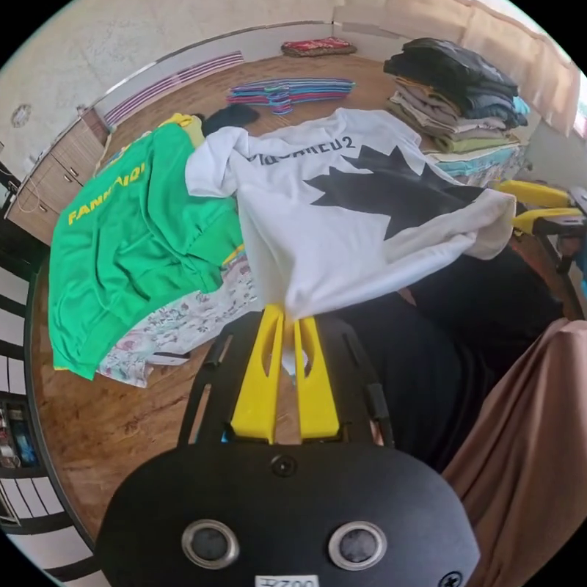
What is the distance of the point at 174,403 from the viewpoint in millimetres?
985

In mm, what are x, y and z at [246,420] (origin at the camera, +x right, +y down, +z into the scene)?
(-16, 42, 61)

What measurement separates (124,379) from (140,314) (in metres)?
0.462

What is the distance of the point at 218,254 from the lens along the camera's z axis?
15.89 inches

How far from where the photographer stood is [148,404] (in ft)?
3.250

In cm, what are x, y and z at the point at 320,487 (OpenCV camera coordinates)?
(0.7, 4.9, 3.8)

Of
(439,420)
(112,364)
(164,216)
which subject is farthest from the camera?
(112,364)

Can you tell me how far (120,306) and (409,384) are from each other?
57.0 cm

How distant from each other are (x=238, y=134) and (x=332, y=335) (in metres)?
0.548

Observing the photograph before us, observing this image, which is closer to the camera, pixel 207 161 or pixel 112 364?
pixel 207 161

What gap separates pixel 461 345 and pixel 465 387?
64mm

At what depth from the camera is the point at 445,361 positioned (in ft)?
0.708

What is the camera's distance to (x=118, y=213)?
43.2 centimetres

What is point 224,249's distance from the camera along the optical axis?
15.89 inches

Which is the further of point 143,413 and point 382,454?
point 143,413

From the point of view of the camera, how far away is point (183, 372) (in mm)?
1048

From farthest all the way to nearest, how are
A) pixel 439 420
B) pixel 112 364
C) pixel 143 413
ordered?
1. pixel 143 413
2. pixel 112 364
3. pixel 439 420

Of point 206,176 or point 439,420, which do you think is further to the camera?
point 206,176

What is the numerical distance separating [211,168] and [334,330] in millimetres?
459

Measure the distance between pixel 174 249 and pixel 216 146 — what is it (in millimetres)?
257

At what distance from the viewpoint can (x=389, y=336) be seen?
250 millimetres

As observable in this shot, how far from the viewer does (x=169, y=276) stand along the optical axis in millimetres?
418

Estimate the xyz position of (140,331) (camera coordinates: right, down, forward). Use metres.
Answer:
(-0.449, 0.106, 0.503)
